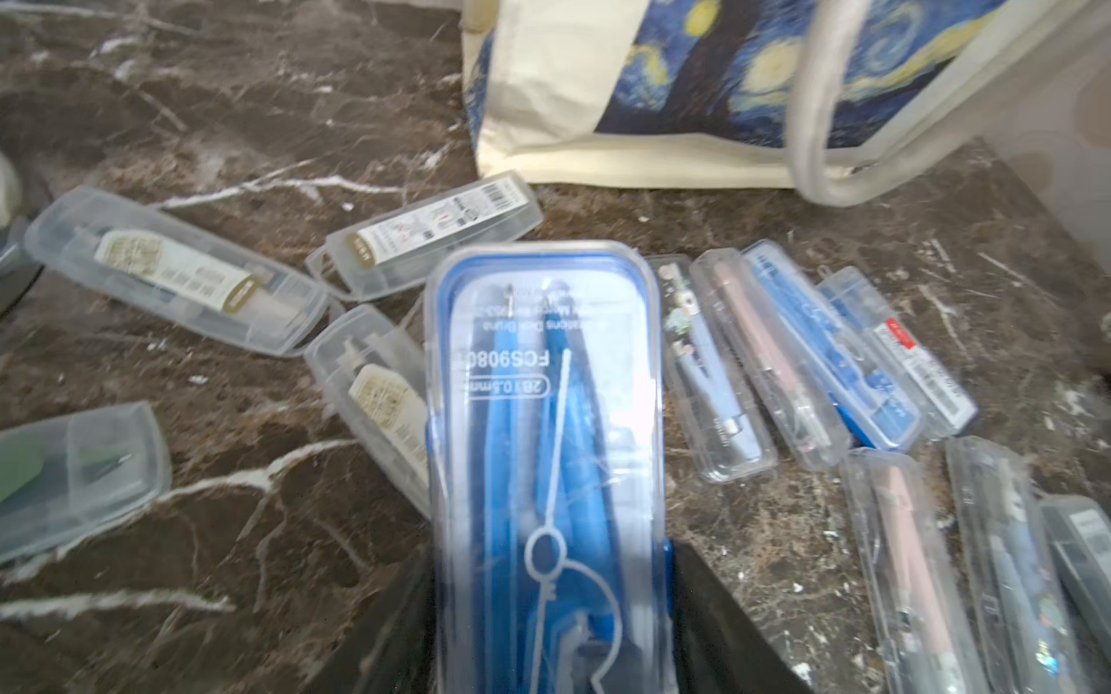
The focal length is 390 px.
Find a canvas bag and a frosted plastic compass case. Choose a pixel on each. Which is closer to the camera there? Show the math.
Canvas bag: pixel (827, 97), depth ≈ 14.4 cm
Frosted plastic compass case: pixel (541, 316), depth ≈ 8.1 cm
Compare the depths: 8.1 < 14.4
Closer to the camera: frosted plastic compass case
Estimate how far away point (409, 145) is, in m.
0.276
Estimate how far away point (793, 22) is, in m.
0.184
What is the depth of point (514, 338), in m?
0.081
